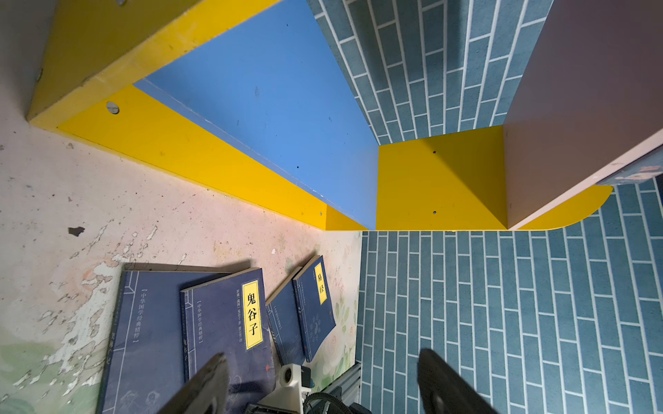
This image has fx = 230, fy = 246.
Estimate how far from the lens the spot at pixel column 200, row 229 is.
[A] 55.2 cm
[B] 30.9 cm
[B] 30.9 cm
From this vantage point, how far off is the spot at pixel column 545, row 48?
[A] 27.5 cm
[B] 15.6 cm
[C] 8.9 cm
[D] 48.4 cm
[A] 27.5 cm
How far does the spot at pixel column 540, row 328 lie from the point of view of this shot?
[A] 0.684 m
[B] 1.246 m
[A] 0.684 m
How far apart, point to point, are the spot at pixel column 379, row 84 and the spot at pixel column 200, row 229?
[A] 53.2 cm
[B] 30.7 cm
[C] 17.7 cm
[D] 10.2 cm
[A] 53.2 cm
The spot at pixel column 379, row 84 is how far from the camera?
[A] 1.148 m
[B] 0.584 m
[B] 0.584 m
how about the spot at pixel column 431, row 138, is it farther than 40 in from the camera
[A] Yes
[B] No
[B] No
